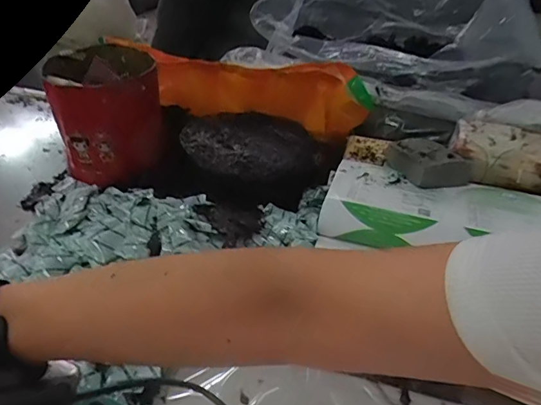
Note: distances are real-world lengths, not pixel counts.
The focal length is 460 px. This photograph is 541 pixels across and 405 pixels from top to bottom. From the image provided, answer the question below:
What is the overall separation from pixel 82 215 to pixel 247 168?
23.4cm

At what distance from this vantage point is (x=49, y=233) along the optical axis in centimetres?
60.8

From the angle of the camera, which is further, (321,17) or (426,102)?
(321,17)

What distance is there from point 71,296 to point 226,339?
0.297 ft

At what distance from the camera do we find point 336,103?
0.850 metres

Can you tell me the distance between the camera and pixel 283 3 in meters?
1.120

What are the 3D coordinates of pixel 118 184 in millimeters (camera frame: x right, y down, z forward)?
(-226, -27, 684)

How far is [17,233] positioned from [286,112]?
0.494 metres

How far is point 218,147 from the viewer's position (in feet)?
2.278

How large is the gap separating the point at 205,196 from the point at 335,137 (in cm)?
30.9

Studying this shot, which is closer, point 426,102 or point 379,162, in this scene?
point 379,162

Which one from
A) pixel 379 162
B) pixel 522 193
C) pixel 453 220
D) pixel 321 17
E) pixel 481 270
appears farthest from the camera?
pixel 321 17

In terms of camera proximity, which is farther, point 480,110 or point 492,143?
point 480,110

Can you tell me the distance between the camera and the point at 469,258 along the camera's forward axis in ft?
0.644

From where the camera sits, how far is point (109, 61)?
2.421ft

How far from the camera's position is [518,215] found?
2.078 ft

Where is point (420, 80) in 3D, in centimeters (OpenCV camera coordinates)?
(32.8, -26.9, 100.6)

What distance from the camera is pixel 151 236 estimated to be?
0.541 meters

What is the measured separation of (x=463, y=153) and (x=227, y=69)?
43.1 centimetres

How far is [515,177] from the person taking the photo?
0.689 metres

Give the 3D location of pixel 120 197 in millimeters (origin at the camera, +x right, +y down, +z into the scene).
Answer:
(-209, -7, 642)

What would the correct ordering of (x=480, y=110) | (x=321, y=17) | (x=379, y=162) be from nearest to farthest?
(x=379, y=162)
(x=480, y=110)
(x=321, y=17)

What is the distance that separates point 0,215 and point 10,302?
46.4 centimetres
